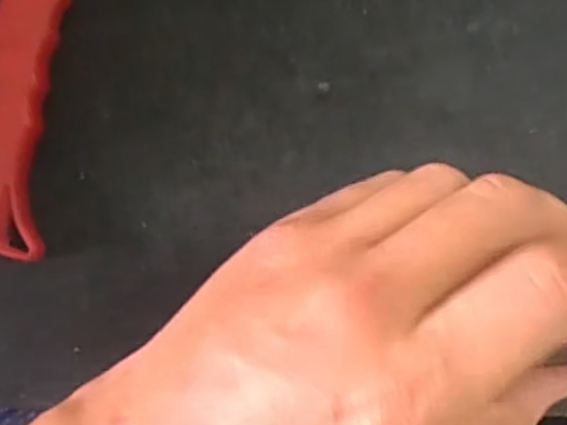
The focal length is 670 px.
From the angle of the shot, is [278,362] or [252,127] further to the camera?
[252,127]

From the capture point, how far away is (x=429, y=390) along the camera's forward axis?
15.7 centimetres

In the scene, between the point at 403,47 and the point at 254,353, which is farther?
the point at 403,47

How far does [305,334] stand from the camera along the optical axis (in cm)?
17.0

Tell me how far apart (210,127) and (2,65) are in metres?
0.091

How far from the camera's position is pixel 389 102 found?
0.278 metres

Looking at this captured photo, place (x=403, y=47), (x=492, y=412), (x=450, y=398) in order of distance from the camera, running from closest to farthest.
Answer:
(x=450, y=398)
(x=492, y=412)
(x=403, y=47)

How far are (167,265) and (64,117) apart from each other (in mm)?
77

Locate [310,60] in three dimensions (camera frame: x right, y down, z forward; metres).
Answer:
(0.010, -0.063, 0.279)

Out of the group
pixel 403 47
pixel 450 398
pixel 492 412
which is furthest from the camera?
pixel 403 47

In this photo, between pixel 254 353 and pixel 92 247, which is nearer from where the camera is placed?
pixel 254 353

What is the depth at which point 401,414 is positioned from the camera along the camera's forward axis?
6.19 inches

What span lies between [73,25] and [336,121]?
119 mm

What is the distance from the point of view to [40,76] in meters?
0.275

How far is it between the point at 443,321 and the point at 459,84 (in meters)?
0.142

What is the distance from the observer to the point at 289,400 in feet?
0.551

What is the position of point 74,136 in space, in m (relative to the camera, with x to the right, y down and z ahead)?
(-0.090, -0.033, 0.281)

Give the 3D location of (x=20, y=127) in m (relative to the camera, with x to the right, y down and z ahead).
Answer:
(-0.110, -0.036, 0.272)

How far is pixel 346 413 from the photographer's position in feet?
0.528

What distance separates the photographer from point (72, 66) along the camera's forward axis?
27.9cm

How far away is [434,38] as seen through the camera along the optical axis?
0.277m

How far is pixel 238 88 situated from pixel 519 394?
6.24 inches
